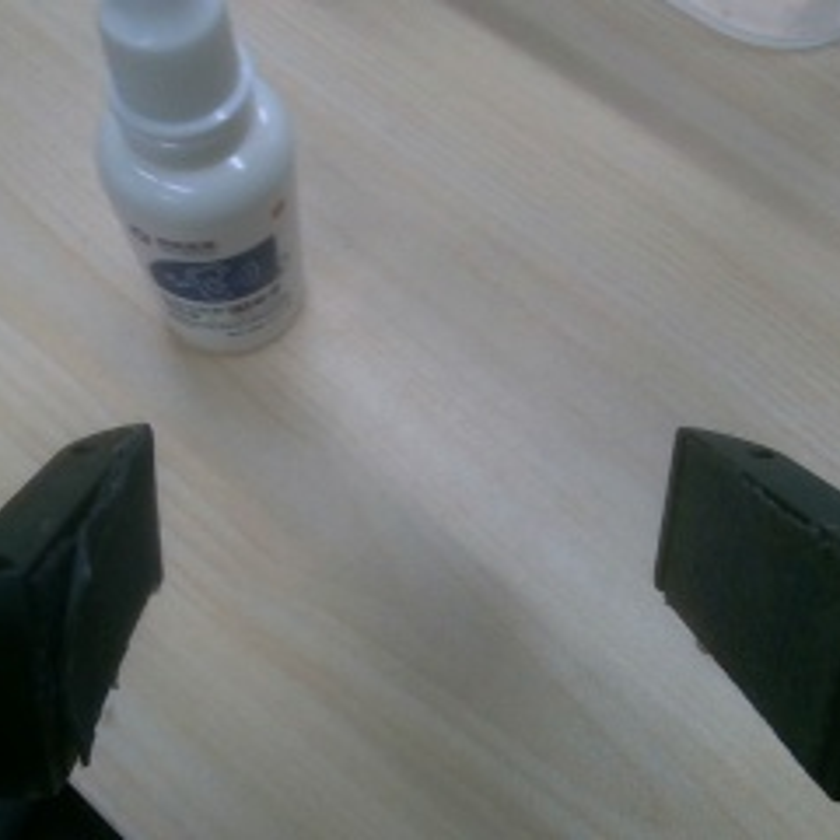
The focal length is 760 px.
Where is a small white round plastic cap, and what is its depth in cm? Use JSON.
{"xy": [176, 64], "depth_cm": 9.4}
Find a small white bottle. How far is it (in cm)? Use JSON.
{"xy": [197, 131], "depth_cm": 10.2}
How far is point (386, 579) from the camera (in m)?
0.140
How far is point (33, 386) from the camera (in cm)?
15.2
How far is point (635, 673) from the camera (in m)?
0.134
